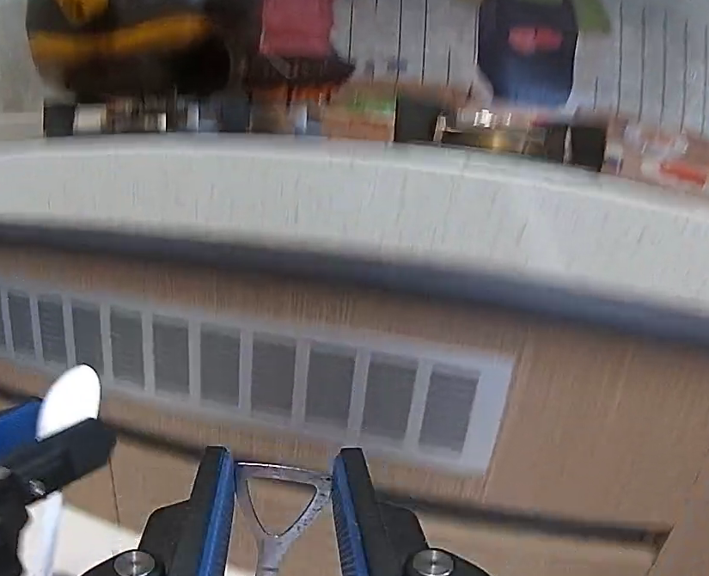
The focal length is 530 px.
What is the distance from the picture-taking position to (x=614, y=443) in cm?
29.6

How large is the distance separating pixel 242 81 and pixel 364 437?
0.499m

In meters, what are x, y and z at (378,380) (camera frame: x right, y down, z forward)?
(0.015, 0.056, 0.319)

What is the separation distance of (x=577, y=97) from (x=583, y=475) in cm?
64.6

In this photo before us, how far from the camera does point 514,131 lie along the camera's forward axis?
0.521m

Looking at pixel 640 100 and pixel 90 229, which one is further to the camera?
pixel 640 100

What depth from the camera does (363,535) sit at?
0.282 ft

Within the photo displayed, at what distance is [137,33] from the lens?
0.472 metres

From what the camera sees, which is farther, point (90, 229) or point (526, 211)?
point (90, 229)

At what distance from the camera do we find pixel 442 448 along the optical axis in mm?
321

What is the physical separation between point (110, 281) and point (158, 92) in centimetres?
28.8

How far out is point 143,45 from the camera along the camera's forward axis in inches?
18.99

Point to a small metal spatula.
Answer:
(265,567)

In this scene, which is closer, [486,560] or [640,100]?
[486,560]

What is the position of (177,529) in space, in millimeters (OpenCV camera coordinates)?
(-30, 42, 82)

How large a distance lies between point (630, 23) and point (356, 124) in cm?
49.9

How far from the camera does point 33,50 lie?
49.7 cm

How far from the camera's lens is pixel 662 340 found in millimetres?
276
